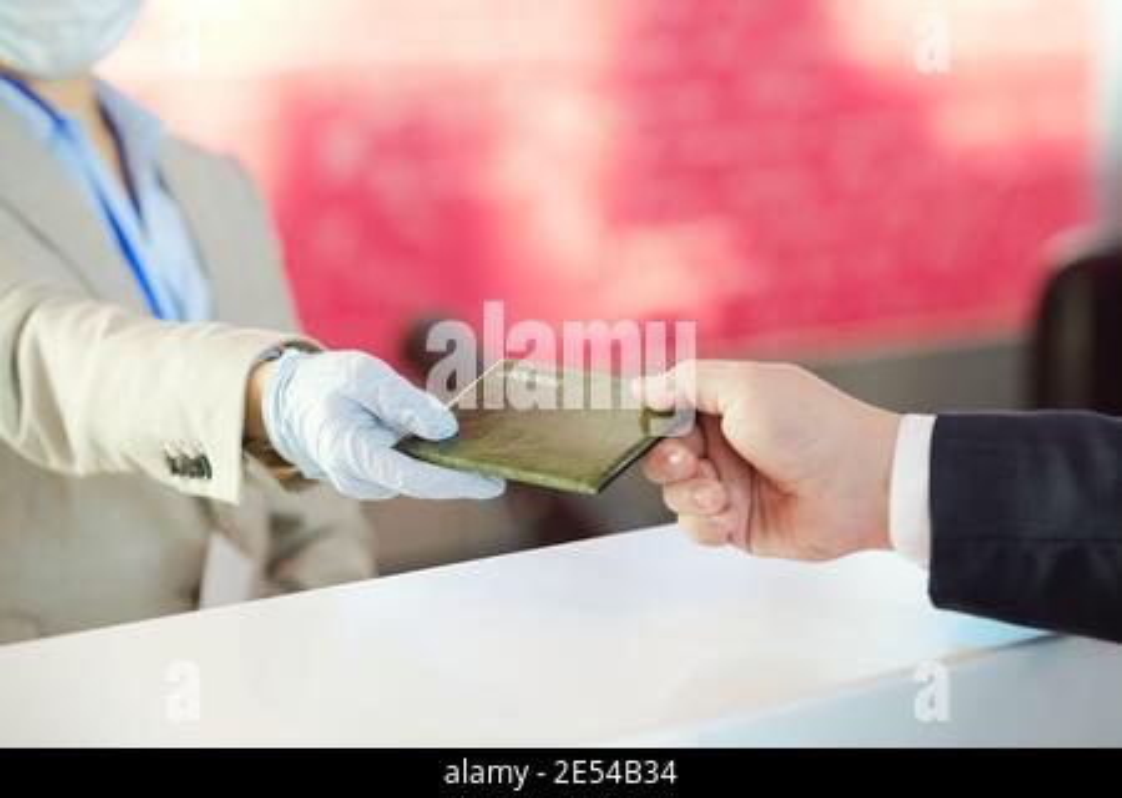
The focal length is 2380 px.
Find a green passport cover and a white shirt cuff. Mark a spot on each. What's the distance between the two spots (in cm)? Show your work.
Green passport cover: pixel (544, 430), depth ≈ 119.1 cm
White shirt cuff: pixel (911, 490), depth ≈ 123.4 cm
Gap across the image ≈ 19.2 cm
Depth gap = 123.4 - 119.1 = 4.3 cm
Straight-line distance = √(gap across the image² + depth gap²) = √(19.2² + 4.3²) = 19.7 cm
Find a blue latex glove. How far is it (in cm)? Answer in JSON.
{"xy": [360, 427], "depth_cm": 122.4}
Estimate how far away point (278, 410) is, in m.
1.257
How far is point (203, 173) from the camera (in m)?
1.492
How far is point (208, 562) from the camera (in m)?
1.441
